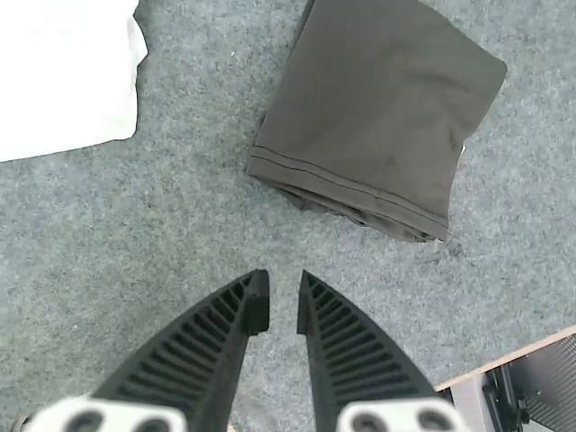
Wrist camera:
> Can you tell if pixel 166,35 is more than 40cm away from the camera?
No.
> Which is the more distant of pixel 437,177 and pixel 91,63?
Pixel 437,177.
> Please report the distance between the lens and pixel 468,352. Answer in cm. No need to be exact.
32cm.
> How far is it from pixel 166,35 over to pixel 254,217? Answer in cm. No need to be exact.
13cm.
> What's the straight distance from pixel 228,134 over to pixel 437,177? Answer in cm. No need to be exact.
15cm.
